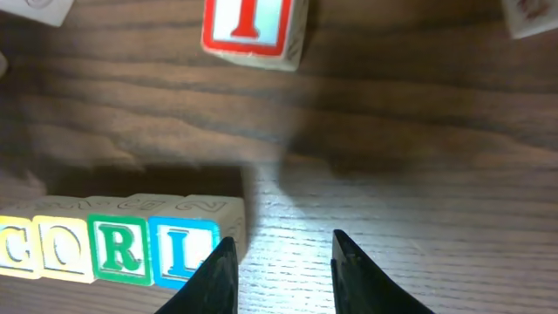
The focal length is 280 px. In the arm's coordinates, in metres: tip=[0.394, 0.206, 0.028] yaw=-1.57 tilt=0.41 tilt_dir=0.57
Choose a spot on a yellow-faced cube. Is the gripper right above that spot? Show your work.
Yellow-faced cube: at (20, 254)
Spot straight below the gripper: (293, 224)
Error right in the image: about -0.122 m
Error up in the image: about -0.015 m
Image right, in the arm's axes = (cos(yaw), sin(yaw)) = (cos(-1.57), sin(-1.57)) = (0.001, -1.000)
Image up, in the arm's axes = (-sin(yaw), cos(yaw)) = (1.000, 0.001)
Move = error right * image right + error up * image up = -0.122 * (0.001, -1.000) + (-0.015) * (1.000, 0.001) = (-0.015, 0.122) m
New position = tip + move = (0.394, 0.206) + (-0.015, 0.122) = (0.379, 0.328) m
Distance to move = sqrt((-0.015)^2 + 0.122^2) = 0.123 m
Lined up (within 0.02 m)? 0.123 >= 0.02, so no
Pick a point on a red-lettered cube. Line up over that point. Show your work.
Red-lettered cube: at (255, 29)
Spot straight below the gripper: (293, 224)
Error right in the image: about -0.007 m
Error up in the image: about 0.075 m
Image right, in the arm's axes = (cos(yaw), sin(yaw)) = (cos(-1.57), sin(-1.57)) = (0.001, -1.000)
Image up, in the arm's axes = (-sin(yaw), cos(yaw)) = (1.000, 0.001)
Move = error right * image right + error up * image up = -0.007 * (0.001, -1.000) + 0.075 * (1.000, 0.001) = (0.075, 0.007) m
New position = tip + move = (0.394, 0.206) + (0.075, 0.007) = (0.469, 0.213) m
Distance to move = sqrt(0.075^2 + 0.007^2) = 0.075 m
Lined up before the move (within 0.02 m)? 0.075 >= 0.02, so no
